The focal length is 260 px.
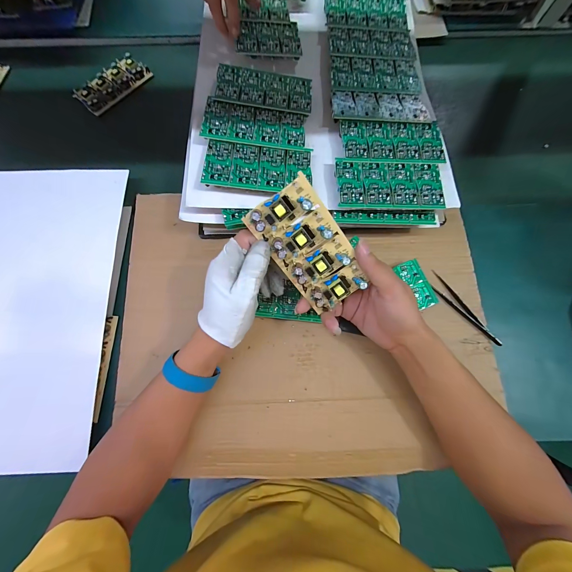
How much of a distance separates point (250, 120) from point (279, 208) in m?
0.192

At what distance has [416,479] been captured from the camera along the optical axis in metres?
0.860

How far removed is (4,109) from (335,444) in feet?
3.113

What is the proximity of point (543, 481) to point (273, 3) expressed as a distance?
0.739m

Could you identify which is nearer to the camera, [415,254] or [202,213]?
[202,213]

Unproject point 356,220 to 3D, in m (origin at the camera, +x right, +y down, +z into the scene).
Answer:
(0.093, -0.087, 0.339)

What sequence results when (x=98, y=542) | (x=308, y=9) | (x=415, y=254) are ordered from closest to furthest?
(x=98, y=542) → (x=415, y=254) → (x=308, y=9)

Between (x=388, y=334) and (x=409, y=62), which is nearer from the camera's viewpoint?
(x=388, y=334)

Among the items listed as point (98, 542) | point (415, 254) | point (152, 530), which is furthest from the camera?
point (152, 530)

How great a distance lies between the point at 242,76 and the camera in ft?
1.201

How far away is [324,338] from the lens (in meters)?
0.358

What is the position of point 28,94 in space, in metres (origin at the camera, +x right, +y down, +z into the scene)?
(-0.566, -0.421, 0.564)

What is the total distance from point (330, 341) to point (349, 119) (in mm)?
309

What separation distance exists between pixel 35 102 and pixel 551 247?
1.052m

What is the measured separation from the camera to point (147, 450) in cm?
27.0

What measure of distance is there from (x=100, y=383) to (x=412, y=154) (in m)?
0.510

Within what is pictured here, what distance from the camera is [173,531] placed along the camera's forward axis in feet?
1.859

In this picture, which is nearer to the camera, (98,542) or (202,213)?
(98,542)

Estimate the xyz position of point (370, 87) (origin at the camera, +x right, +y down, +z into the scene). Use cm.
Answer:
(12.6, -29.5, 38.2)

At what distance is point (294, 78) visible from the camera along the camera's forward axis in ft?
1.241

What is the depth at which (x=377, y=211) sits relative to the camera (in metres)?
0.342

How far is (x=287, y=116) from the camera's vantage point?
35.5 centimetres

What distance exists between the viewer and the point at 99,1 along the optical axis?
56.2cm
